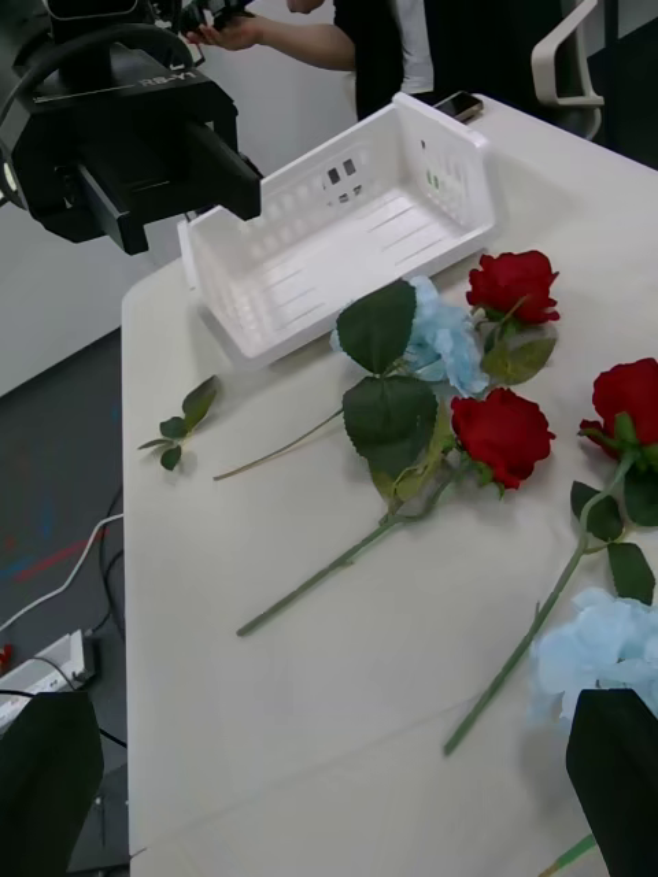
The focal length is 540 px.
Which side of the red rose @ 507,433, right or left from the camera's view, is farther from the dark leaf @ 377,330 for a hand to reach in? right
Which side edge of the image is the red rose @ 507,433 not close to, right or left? left
